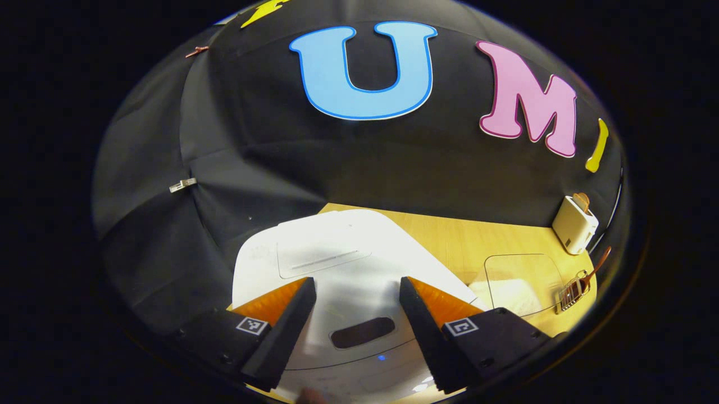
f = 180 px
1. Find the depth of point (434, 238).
484 mm
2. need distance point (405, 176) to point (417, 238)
202 mm
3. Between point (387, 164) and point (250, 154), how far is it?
446 mm
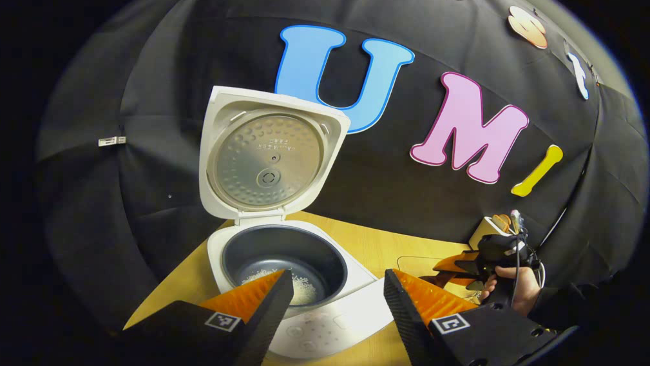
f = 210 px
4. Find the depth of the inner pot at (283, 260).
413 mm
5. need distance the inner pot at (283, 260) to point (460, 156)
570 mm
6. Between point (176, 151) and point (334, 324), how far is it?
687 mm
